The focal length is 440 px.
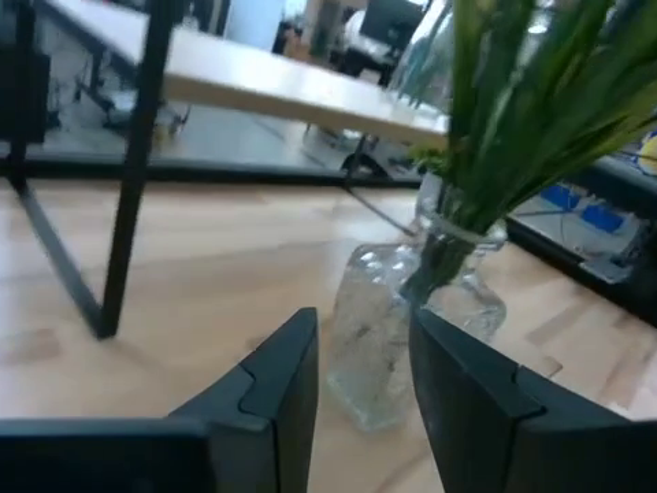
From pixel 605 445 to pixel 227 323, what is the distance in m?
0.27

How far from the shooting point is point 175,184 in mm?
454

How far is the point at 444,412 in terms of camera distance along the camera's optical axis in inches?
3.27

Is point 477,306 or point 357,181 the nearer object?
point 477,306

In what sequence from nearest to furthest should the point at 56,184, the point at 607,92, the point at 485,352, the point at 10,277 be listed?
the point at 485,352, the point at 607,92, the point at 10,277, the point at 56,184

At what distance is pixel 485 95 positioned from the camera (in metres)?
0.19

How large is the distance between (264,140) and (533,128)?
3.91m

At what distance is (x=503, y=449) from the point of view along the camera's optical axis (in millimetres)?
62

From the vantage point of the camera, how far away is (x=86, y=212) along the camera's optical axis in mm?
348

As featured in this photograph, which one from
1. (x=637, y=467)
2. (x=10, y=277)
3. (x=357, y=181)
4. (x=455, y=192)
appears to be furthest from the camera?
(x=357, y=181)

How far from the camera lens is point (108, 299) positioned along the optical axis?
0.740 feet

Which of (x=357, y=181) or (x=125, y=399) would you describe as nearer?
(x=125, y=399)

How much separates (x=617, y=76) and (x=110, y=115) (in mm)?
3298

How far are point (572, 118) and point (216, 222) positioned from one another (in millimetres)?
311

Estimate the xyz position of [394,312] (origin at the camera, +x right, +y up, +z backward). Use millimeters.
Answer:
(32, -32, -213)

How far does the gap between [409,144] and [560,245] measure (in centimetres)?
48.6

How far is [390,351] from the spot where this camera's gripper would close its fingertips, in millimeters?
116

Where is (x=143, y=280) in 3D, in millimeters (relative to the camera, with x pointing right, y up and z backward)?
(-126, -23, -299)

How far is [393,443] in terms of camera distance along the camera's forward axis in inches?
9.75

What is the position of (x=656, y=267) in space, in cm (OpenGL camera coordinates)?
(43.2, -2.8, -58.2)

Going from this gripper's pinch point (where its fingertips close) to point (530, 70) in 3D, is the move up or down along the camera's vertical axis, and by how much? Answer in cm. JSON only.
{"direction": "up", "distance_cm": 8.8}

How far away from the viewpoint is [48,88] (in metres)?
2.31

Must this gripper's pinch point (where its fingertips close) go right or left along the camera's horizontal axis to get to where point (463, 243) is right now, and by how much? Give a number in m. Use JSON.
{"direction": "right", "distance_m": 0.053}

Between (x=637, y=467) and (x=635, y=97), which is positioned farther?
(x=635, y=97)

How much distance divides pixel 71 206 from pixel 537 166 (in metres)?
0.33

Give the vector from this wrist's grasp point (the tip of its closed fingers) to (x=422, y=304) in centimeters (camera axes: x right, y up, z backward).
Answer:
(3.5, -0.8, -10.2)

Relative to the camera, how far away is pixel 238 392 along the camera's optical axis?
6.4cm
